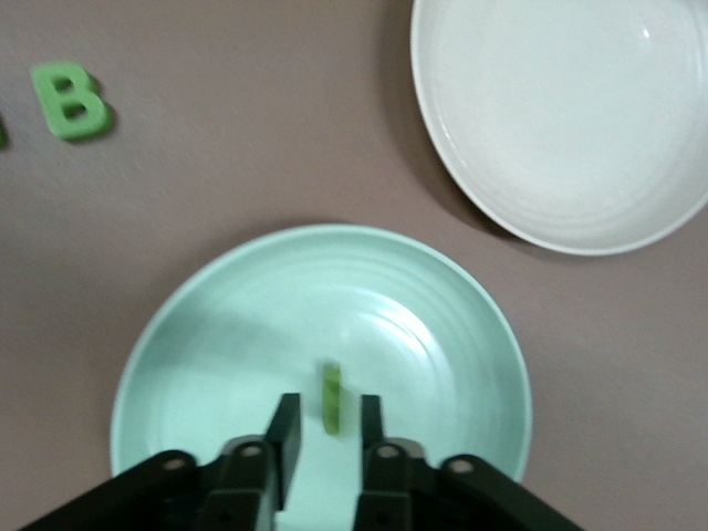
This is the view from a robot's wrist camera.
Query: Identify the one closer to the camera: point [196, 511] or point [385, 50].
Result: point [196, 511]
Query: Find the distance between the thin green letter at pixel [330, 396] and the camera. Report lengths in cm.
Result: 21.4cm
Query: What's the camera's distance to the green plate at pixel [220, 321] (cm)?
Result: 20.4cm
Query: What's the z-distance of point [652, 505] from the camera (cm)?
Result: 27.4cm
